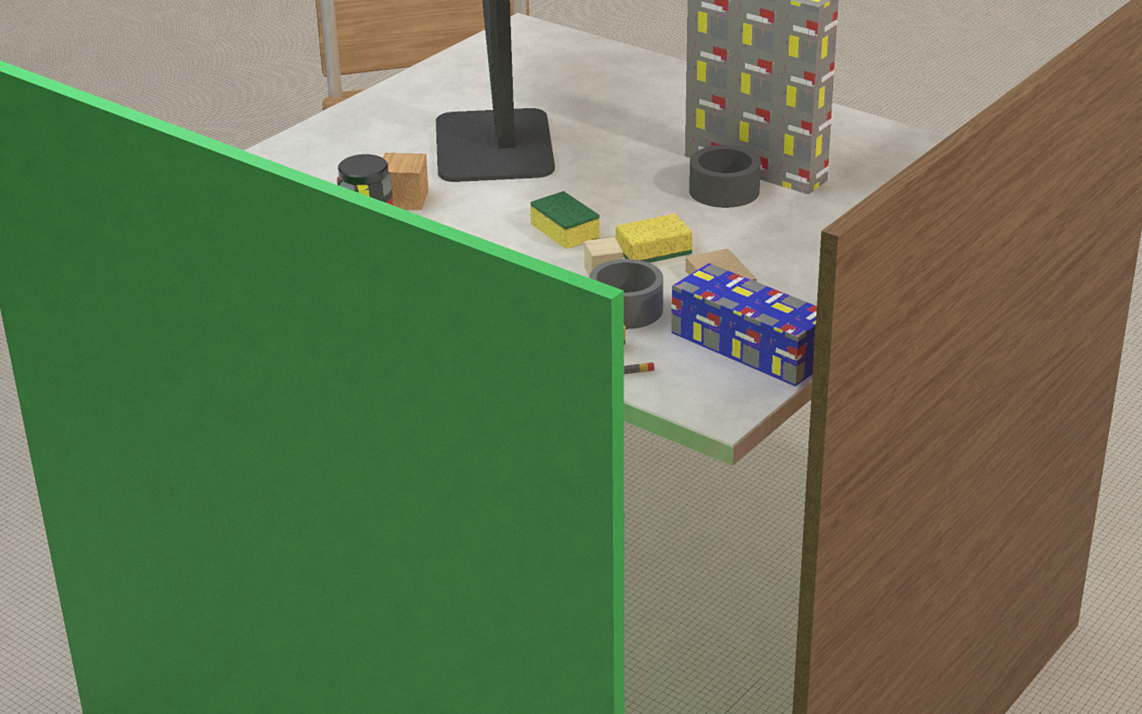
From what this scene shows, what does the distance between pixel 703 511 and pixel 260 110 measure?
1.981 m

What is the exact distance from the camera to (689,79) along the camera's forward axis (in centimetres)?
276.3

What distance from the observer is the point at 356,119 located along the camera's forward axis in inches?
116.52

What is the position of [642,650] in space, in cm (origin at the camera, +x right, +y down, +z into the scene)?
(11.6, 47.3, 311.8)

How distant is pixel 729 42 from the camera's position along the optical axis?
2690mm

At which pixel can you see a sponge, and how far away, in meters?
(565, 220), 2.598 meters

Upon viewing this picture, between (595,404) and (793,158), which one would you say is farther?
(793,158)

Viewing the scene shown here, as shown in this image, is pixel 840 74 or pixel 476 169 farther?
pixel 840 74

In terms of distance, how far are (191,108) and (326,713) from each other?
8.734 ft

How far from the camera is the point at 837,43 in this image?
516.5 centimetres

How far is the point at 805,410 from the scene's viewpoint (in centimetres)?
369.3

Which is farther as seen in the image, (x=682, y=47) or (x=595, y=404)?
(x=682, y=47)

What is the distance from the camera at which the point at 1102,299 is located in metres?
2.715

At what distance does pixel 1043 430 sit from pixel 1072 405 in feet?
0.320

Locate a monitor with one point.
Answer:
[475,129]

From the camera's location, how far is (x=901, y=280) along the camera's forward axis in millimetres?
2133

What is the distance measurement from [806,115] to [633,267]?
379mm

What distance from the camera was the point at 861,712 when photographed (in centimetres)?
246.8

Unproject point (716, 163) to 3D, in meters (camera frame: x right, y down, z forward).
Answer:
(0.208, -0.276, 2.756)
